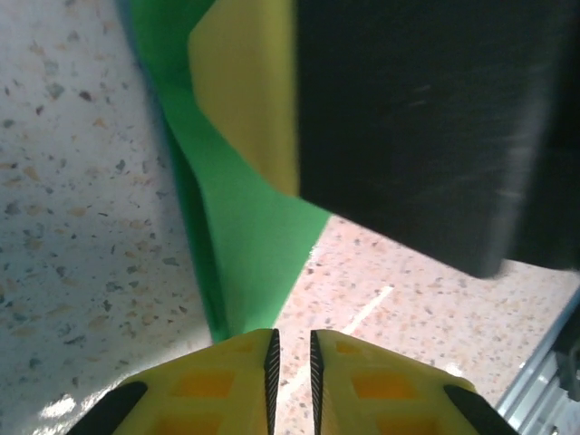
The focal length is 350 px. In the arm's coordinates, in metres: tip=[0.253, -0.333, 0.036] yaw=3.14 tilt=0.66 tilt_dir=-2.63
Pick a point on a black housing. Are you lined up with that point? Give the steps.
Black housing: pixel (426, 127)
Spot straight below the gripper: (256, 316)
Gap right in the image ≈ -0.006 m (as if seen from straight overhead; perspective puts the point's pixel right of the landing spot)
Gap up in the image ≈ 0.054 m
Image right, in the arm's axes = (cos(yaw), sin(yaw)) = (cos(3.14), sin(3.14)) = (-1.000, 0.002)
Image up, in the arm's axes = (-sin(yaw), cos(yaw)) = (-0.002, -1.000)
Move = gap right × image right + gap up × image up = -0.006 × (-1.000, 0.002) + 0.054 × (-0.002, -1.000) = (0.006, -0.054) m
Target = tip + move = (0.253, -0.333) + (0.006, -0.054) = (0.259, -0.387) m
Length of the move = √(0.006² + (-0.054)²) = 0.054 m
Lined up (within 0.02 m)? 0.054 ≥ 0.02, so no
